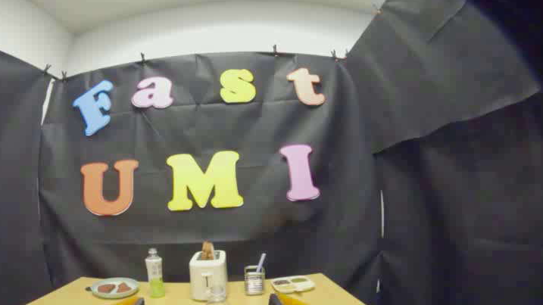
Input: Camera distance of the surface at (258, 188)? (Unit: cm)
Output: 111.3 centimetres
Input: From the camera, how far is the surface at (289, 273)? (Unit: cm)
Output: 100.2 centimetres
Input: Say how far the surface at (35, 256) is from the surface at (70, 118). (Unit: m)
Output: 0.949 metres
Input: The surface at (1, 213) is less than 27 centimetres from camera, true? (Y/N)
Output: N
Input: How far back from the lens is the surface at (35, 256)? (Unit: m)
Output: 0.672 metres
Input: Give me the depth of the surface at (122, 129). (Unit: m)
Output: 1.097 metres
